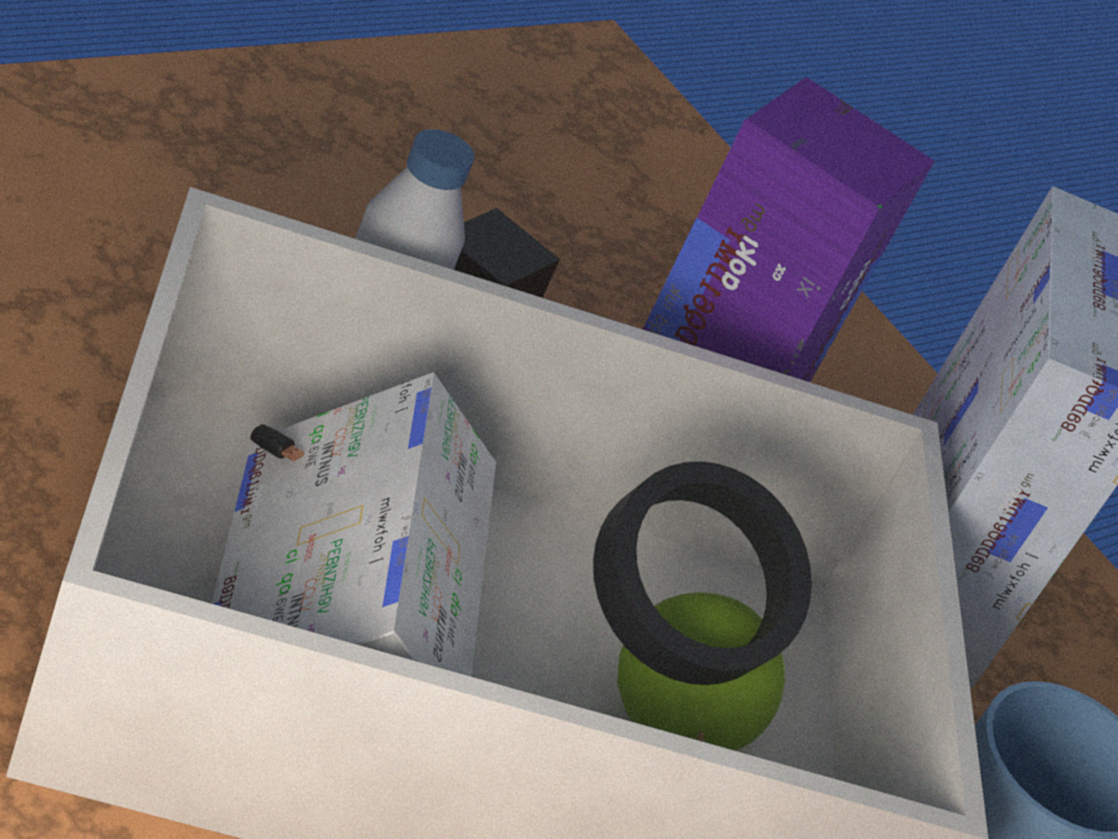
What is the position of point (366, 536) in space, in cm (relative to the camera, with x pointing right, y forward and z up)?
(-8.1, 91.3, -4.9)

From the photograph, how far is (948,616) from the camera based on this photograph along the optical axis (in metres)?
0.971

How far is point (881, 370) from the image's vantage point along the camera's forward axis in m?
1.308

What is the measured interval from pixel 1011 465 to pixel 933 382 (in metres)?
0.168

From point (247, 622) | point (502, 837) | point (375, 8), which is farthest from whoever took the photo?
point (375, 8)

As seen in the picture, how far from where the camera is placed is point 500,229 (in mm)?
1194

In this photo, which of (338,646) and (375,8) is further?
(375,8)

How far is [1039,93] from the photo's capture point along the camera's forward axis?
3681 mm

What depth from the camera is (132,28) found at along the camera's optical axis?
2.908 metres

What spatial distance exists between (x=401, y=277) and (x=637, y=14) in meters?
2.456

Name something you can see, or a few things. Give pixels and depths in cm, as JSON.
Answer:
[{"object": "plug", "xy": [275, 443], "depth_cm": 97.8}]

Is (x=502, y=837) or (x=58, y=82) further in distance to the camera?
(x=58, y=82)

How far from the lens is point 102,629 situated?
0.826 m

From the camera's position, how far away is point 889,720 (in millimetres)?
995

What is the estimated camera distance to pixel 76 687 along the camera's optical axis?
84.8 centimetres

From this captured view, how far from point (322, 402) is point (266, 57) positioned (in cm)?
33.3

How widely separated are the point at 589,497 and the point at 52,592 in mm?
282

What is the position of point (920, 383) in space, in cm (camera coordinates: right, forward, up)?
(21.7, 131.2, 2.2)
